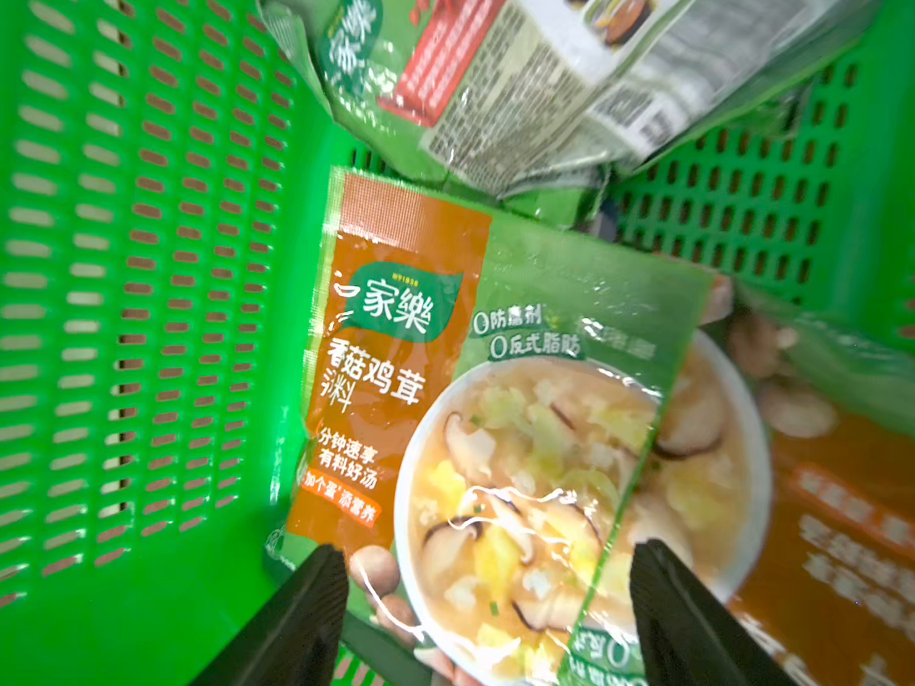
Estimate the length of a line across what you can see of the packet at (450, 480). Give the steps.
Real size ≈ 13.6 cm
Opposite edges: (404, 644), (525, 220)
Apparent size = √((525 − 404)² + (644 − 220)²) = 441 px
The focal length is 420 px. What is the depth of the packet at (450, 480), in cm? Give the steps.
Depth = focal length × real size / apparent size = 420 × 13.6 / 441 = 13.0 cm
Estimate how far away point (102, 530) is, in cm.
13.0
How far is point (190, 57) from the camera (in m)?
0.13
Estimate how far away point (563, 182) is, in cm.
12.4
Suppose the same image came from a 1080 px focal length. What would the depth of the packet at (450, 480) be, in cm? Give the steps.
Depth = focal length × real size / apparent size = 1080 × 13.6 / 441 = 33.3 cm
